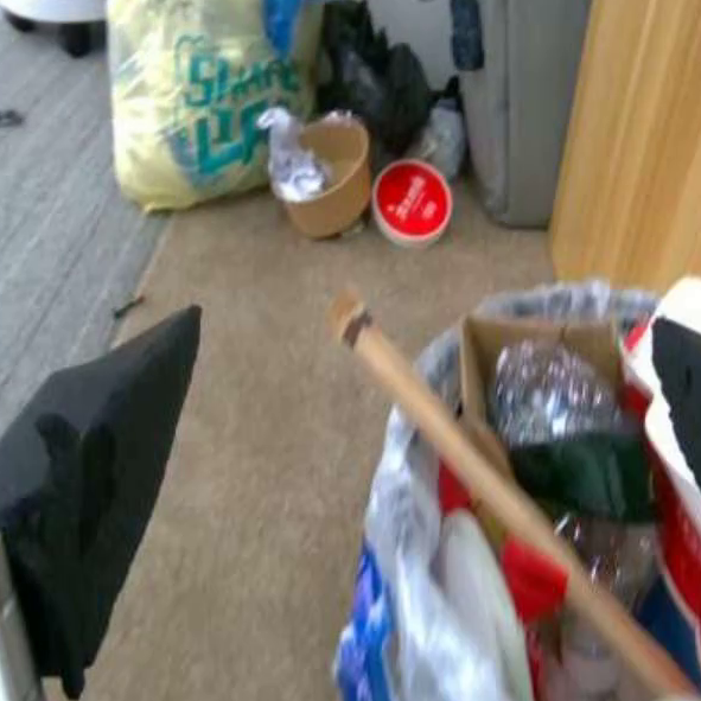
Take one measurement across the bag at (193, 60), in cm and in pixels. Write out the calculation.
Real size ~ 29.0 cm
Edges: (109, 60), (314, 60)
Apparent size = 314 - 109 = 205 px
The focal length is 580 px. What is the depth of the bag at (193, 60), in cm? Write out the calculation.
Distance from the camera = focal length * real size / apparent size = 580 * 29.0 / 205 = 82.0 cm
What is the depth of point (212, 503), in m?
0.549
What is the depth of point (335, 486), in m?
0.566
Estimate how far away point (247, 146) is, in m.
0.813
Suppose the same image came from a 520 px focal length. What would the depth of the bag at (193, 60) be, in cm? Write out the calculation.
Distance from the camera = focal length * real size / apparent size = 520 * 29.0 / 205 = 73.6 cm
